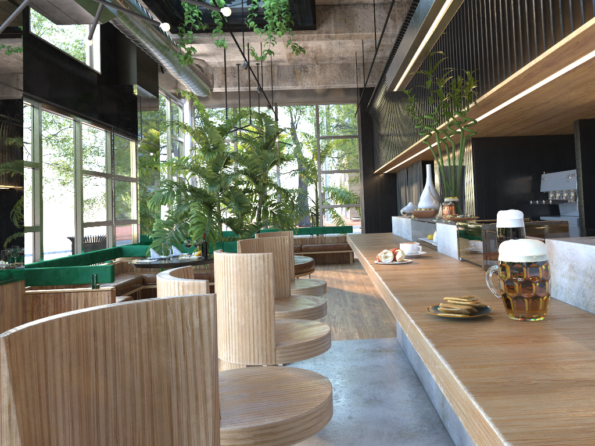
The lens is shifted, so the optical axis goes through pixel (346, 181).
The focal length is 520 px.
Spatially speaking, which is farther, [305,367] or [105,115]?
[105,115]

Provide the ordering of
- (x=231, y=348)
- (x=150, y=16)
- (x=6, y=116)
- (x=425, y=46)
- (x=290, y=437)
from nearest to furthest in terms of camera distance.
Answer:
(x=290, y=437) < (x=231, y=348) < (x=425, y=46) < (x=6, y=116) < (x=150, y=16)

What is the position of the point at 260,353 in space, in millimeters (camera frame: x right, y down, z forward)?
(-370, 743, 2223)

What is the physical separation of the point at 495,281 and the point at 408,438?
1332 mm

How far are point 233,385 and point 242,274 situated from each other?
1.92 feet

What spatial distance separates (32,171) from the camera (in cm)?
572

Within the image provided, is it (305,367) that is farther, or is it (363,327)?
(363,327)

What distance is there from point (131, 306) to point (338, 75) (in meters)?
10.6

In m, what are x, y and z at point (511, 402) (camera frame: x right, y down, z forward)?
(0.21, 0.28, 0.66)

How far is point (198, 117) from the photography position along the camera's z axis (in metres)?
12.1

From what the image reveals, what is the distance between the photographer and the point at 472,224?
2.01 m

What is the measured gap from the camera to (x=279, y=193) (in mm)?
8837

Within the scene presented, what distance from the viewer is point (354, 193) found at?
478 inches

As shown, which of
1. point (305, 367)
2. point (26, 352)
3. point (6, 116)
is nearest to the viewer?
point (26, 352)

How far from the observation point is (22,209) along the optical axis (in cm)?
475

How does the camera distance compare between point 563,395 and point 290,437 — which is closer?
point 563,395

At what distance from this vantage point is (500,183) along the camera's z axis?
19.2 ft

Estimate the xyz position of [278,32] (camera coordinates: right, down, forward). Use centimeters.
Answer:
(-87, -191, 660)

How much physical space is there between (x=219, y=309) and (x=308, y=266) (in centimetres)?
556

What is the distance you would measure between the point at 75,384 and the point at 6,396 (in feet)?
0.56

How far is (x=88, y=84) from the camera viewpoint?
6.83 m

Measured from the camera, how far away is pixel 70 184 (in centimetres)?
656

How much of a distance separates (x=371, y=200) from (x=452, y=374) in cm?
1116
